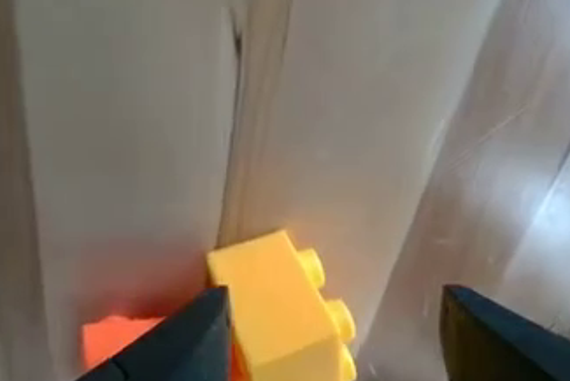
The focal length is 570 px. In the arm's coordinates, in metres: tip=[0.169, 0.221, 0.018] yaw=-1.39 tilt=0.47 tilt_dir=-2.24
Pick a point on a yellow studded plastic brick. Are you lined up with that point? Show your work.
Yellow studded plastic brick: pixel (295, 327)
Where the gripper would land: (296, 219)
Error right in the picture ≈ -0.008 m
Error up in the picture ≈ -0.006 m
Picture right, in the arm's axes = (cos(yaw), sin(yaw)) = (cos(-1.39), sin(-1.39)) = (0.180, -0.984)
Picture up, in the arm's axes = (-sin(yaw), cos(yaw)) = (0.984, 0.180)
Move = error right × picture right + error up × picture up = -0.008 × (0.180, -0.984) + (-0.006) × (0.984, 0.180) = (-0.007, 0.007) m
Goal = tip + move = (0.169, 0.221) + (-0.007, 0.007) = (0.162, 0.228) m
Length of the move = √((-0.007)² + 0.007²) = 0.010 m
Lined up (within 0.02 m)? 0.010 < 0.02, so yes
